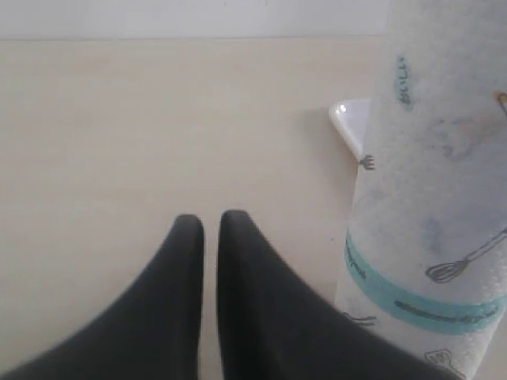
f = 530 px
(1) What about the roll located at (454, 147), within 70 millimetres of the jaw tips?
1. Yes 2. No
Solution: 2
